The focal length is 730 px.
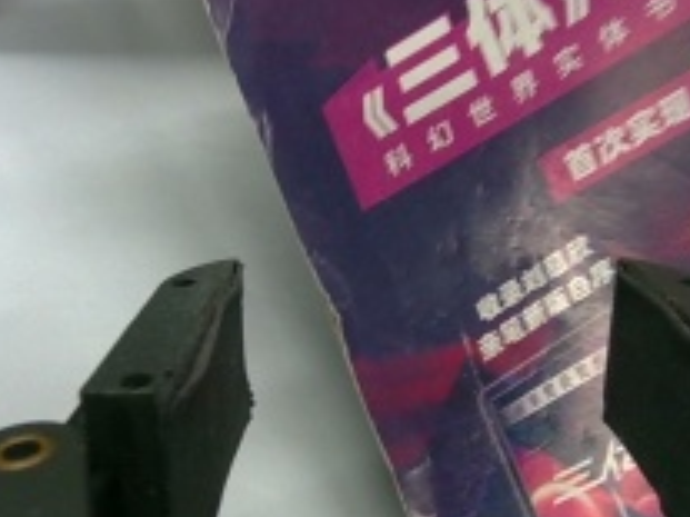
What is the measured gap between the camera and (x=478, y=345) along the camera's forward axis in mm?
147

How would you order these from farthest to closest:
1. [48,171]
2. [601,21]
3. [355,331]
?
[48,171] → [355,331] → [601,21]

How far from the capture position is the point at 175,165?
0.652 feet

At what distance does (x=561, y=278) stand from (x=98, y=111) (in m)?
0.135

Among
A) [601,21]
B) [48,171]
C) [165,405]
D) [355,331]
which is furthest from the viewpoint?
[48,171]

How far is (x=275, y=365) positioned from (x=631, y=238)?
0.085 m

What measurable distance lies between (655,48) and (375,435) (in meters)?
0.102

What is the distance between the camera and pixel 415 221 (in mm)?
150

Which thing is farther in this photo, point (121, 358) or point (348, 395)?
point (348, 395)

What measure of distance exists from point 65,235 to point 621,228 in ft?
0.422

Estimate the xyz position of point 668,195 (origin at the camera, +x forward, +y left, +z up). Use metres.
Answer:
(0.134, -0.061, 0.012)

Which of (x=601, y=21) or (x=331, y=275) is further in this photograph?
(x=331, y=275)

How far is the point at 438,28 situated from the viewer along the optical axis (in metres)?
0.144

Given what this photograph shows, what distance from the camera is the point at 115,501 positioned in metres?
0.069

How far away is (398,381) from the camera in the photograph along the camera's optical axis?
0.153 metres

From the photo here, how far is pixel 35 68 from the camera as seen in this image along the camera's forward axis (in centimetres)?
20.6

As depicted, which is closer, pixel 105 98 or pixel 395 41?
pixel 395 41

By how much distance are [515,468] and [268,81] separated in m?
0.097

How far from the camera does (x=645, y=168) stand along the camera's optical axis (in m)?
0.135

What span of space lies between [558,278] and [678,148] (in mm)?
33

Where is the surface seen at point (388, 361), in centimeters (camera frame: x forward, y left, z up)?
(15.4, -0.9, -2.2)

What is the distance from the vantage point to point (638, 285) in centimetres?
9.1

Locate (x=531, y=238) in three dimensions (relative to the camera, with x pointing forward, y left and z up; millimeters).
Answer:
(142, -37, 4)
